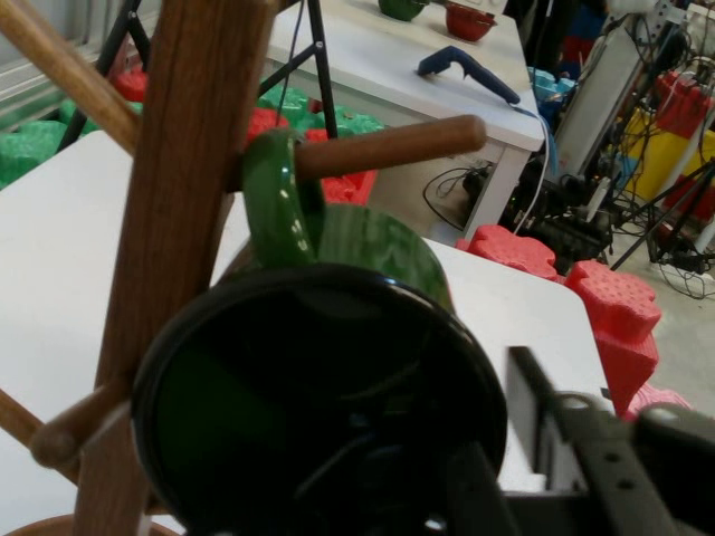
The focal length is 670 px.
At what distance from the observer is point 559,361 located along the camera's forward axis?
65.7cm

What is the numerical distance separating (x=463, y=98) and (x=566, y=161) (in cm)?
89.0

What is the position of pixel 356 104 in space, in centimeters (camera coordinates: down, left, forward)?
(-31.5, 0.2, 130.0)

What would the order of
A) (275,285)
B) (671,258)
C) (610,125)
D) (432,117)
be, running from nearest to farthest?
(275,285), (432,117), (610,125), (671,258)

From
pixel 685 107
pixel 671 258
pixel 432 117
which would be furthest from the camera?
pixel 685 107

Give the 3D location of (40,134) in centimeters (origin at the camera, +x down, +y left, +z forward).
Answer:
(-17.1, 40.5, 87.2)

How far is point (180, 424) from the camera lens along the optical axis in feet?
0.57

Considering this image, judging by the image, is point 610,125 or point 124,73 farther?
point 610,125

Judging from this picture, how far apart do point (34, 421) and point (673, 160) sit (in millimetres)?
3079

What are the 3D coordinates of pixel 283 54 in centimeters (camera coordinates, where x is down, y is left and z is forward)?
(-39.6, 13.8, 125.5)

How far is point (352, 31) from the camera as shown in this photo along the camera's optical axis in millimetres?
1565

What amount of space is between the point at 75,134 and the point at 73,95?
2.343 feet

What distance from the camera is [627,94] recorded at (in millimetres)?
2007

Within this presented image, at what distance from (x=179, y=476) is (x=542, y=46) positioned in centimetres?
282.2

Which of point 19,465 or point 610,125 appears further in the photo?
point 610,125

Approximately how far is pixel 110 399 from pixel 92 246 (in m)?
0.46

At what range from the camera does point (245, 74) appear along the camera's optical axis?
0.15 meters

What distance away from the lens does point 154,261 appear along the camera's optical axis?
0.579 feet

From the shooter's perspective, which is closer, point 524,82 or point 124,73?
point 124,73

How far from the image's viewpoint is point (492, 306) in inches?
27.85

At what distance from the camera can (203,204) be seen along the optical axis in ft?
0.55

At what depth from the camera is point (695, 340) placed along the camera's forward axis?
2.10 meters

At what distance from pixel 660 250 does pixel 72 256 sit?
7.377ft
